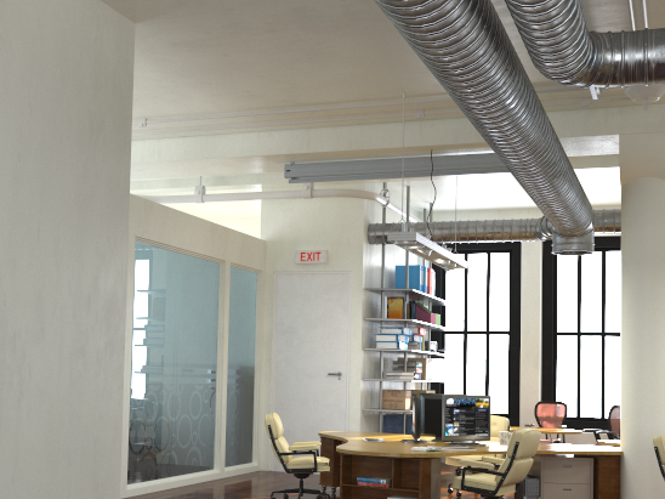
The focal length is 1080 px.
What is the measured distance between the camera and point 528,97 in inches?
318

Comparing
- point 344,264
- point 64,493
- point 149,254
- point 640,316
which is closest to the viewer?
point 64,493

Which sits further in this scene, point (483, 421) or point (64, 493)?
point (483, 421)

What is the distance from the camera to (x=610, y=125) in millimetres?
12140

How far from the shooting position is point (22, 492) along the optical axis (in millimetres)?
7365

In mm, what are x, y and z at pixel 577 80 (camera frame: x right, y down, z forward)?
(1527, -1063, 7157)

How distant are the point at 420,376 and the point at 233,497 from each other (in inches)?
209

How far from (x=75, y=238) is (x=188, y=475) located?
643 centimetres

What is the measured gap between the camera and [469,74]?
683cm

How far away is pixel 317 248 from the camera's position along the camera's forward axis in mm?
16357

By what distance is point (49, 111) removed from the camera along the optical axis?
7.84m

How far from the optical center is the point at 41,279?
7.69 metres

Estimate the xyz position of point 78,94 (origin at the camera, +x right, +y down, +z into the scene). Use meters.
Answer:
(-1.98, -1.21, 8.26)

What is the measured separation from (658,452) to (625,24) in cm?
395

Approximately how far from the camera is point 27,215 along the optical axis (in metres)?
7.52

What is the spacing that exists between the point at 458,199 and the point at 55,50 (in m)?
11.2

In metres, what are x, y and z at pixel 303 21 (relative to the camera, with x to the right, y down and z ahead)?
(-0.26, -1.92, 9.21)

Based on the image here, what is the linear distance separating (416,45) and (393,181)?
955 centimetres

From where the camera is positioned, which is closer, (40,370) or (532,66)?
(40,370)

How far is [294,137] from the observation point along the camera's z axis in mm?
13188

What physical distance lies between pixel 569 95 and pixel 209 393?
20.2 ft

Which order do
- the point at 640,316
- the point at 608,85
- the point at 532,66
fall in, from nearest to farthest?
the point at 608,85
the point at 532,66
the point at 640,316

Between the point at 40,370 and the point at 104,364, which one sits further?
the point at 104,364
